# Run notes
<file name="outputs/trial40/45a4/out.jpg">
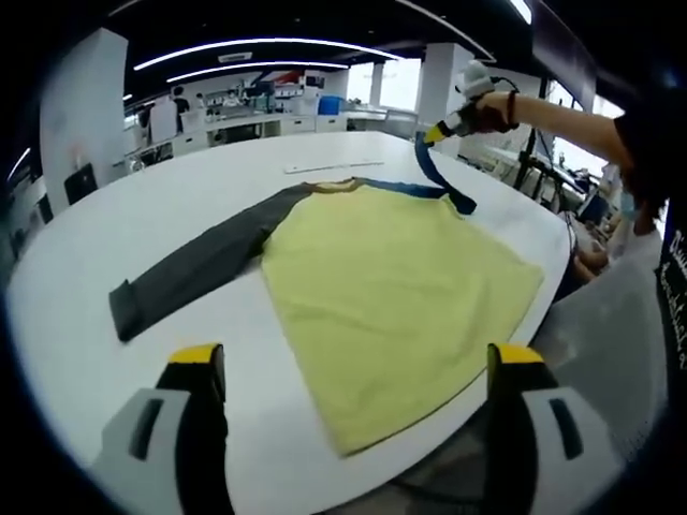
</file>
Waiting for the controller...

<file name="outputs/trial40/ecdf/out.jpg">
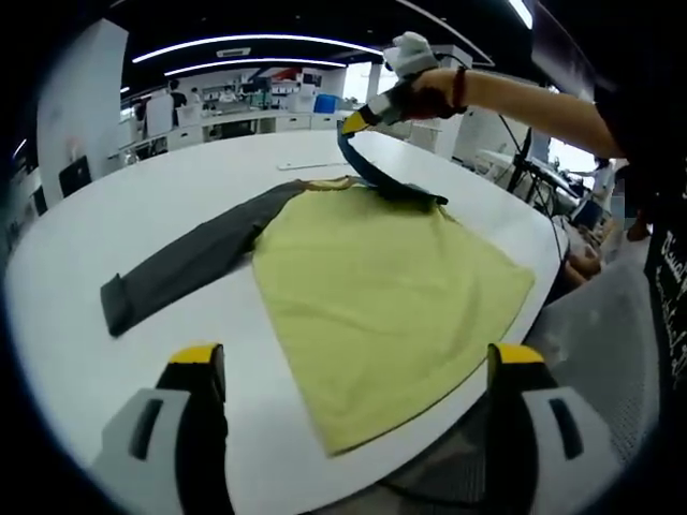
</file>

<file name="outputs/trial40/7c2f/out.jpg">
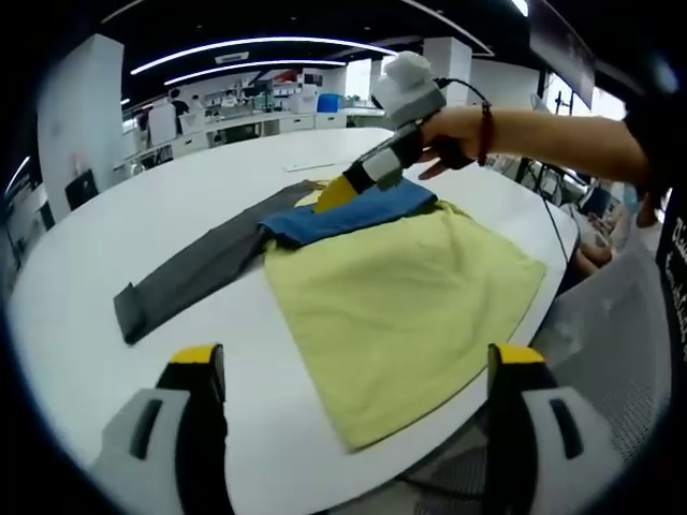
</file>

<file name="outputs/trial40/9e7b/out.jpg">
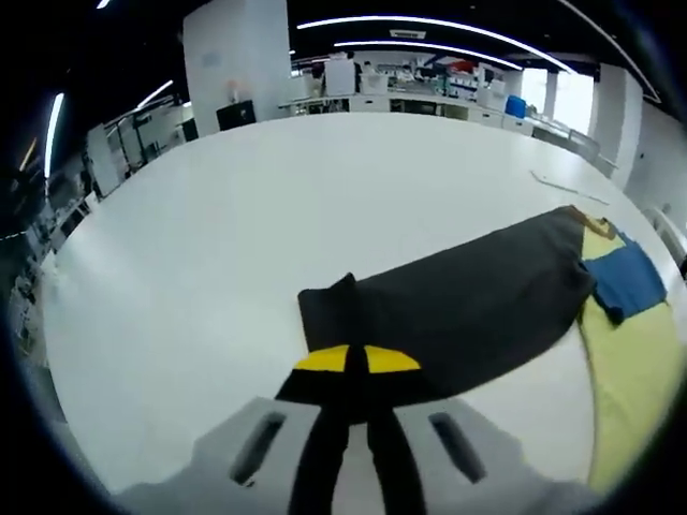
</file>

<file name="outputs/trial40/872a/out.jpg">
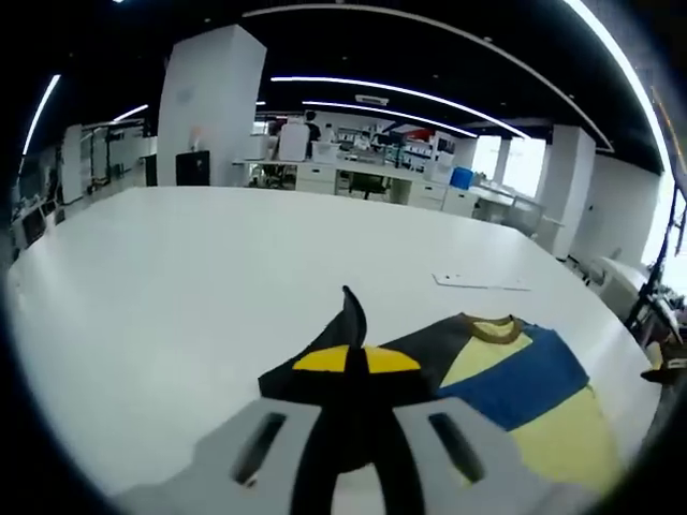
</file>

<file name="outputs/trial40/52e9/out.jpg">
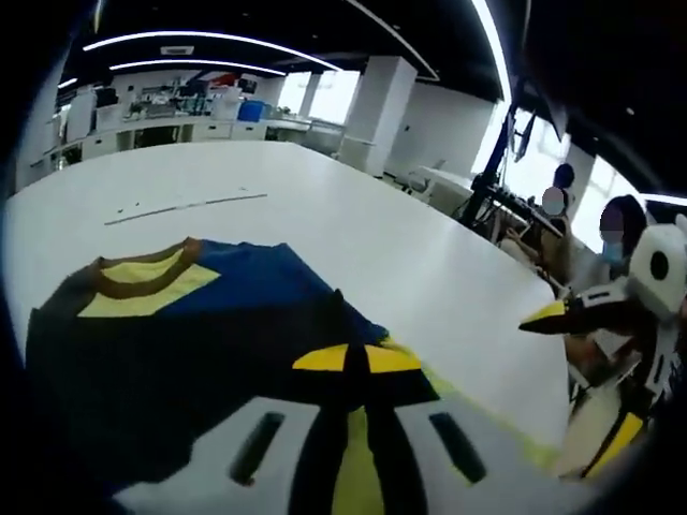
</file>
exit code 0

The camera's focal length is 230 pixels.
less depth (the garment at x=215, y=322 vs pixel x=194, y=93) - The garment at x=215, y=322
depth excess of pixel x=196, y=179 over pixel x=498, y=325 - 108 millimetres
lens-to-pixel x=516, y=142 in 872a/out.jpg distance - 4069 millimetres
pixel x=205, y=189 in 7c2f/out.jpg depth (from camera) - 449 millimetres
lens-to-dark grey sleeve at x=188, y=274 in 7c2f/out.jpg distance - 238 millimetres
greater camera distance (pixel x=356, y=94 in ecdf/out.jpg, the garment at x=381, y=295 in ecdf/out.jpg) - Pixel x=356, y=94 in ecdf/out.jpg
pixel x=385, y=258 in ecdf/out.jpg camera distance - 287 millimetres
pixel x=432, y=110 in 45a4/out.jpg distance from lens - 3487 millimetres
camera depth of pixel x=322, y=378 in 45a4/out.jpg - 162 millimetres
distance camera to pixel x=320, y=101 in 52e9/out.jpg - 4666 millimetres
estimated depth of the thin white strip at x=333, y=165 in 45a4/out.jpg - 592 millimetres
